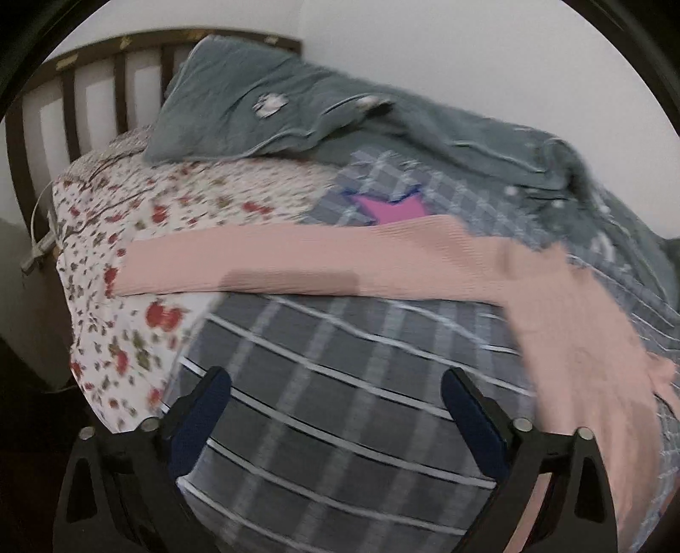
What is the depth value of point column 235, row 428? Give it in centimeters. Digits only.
13.8
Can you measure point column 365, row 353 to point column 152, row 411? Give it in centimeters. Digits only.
16.5
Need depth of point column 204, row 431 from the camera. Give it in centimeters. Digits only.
7.8
